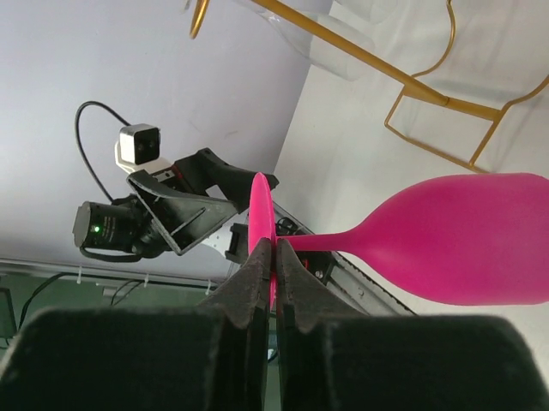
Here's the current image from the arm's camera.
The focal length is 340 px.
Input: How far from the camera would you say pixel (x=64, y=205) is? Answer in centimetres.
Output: about 74.8 cm
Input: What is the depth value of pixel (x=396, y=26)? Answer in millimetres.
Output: about 555 mm
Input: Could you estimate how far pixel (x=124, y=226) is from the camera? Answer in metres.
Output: about 0.395 m
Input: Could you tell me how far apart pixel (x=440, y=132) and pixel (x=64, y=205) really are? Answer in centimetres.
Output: about 76.6 cm
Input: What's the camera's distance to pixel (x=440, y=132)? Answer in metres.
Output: about 0.437 m
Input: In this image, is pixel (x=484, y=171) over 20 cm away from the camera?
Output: yes
